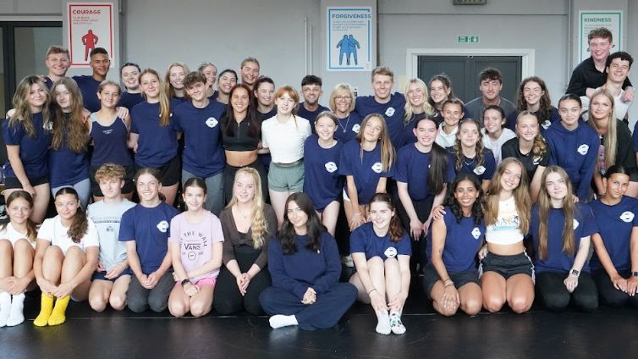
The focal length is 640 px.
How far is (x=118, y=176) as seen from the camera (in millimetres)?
4676

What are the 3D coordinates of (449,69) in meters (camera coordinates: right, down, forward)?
(1.85, -1.55, 9.06)

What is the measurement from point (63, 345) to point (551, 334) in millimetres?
2880

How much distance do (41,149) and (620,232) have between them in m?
4.37

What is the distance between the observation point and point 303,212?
14.0 ft

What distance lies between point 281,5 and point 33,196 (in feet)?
16.6

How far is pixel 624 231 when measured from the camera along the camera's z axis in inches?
181

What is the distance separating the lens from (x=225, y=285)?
438cm

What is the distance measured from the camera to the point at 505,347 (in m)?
3.62

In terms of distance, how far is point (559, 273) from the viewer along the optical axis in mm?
4500

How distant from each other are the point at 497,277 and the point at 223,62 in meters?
5.75

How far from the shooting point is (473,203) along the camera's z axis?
4.51 m

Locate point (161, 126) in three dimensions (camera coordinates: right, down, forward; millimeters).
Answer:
(-1247, -418, 5055)

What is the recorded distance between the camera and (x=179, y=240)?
14.6ft

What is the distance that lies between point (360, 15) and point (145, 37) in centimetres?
301

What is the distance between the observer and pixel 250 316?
170 inches

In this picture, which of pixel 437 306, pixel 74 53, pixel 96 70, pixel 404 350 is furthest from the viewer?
pixel 74 53

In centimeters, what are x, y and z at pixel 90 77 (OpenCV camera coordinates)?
(-209, -93, 583)

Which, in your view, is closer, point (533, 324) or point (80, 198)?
point (533, 324)

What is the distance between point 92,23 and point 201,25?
145cm

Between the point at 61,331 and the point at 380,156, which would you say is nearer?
the point at 61,331

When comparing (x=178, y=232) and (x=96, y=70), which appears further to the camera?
(x=96, y=70)

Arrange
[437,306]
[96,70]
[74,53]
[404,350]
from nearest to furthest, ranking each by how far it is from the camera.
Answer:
[404,350] → [437,306] → [96,70] → [74,53]
